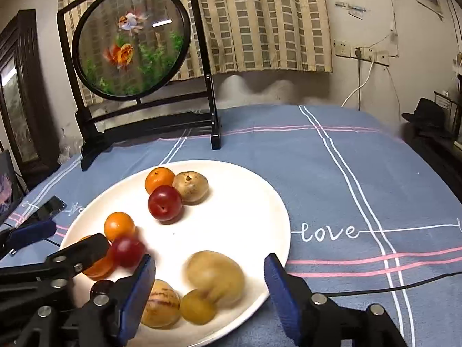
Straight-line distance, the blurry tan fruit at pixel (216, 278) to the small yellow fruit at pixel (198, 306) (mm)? 27 mm
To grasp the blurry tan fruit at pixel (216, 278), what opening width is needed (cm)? It's about 3.3 cm across.
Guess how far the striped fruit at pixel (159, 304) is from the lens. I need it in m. The striped fruit at pixel (159, 304) sits about 0.136 m away.
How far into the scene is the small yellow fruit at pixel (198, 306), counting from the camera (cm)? 14.0 cm or so.
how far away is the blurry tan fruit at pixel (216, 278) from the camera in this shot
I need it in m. Around 0.138 m.
